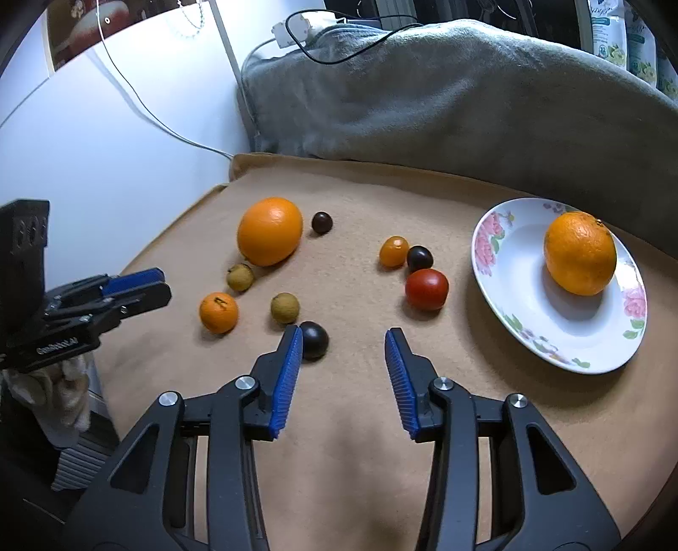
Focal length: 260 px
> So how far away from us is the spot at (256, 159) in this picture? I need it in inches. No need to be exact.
17 inches from the camera.
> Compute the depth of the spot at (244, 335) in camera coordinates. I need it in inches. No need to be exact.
It's about 8 inches away.
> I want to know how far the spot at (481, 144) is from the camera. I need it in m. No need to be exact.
0.22 metres, roughly.
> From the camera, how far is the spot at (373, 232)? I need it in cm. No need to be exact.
Maybe 26 centimetres.
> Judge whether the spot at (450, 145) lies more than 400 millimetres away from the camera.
No.
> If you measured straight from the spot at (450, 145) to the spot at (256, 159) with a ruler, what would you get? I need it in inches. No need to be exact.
It's about 13 inches.
